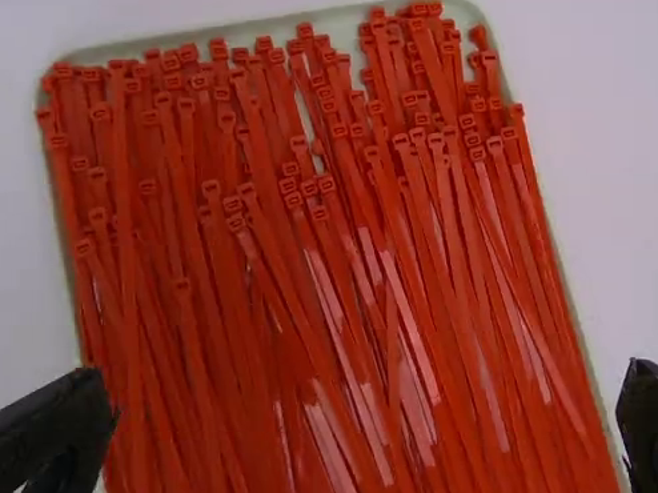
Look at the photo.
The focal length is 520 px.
Next target the pale rectangular tray seen at column 352, row 16: what gripper-frame move gets the fingertips there, in cm? Format: JSON Positive means right and up and forward.
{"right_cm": -0.7, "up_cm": 3.5, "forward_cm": 26.1}
